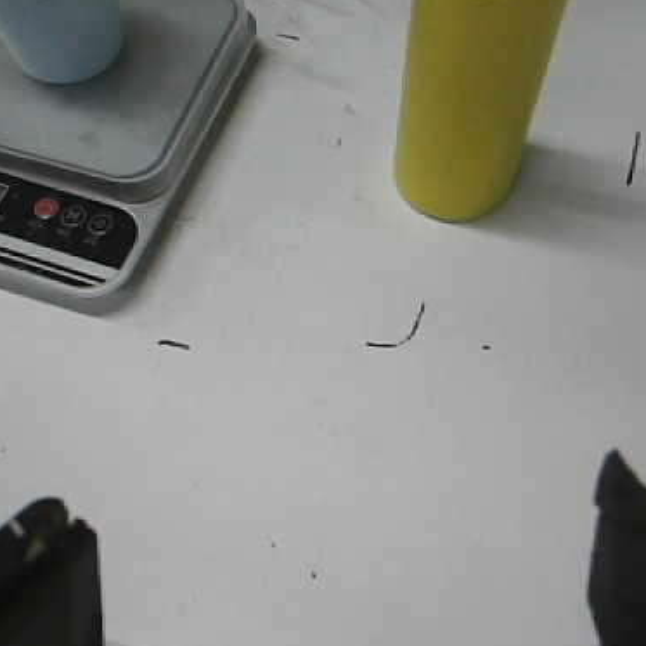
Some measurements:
Tell me the distance between the camera and the bottle located at [475, 70].
1: 34 centimeters
2: 66 centimeters
1

How far across, left or right, is the bottle located at [475, 70] from the jaws?
1: 6 centimeters to the left
2: 6 centimeters to the right
2

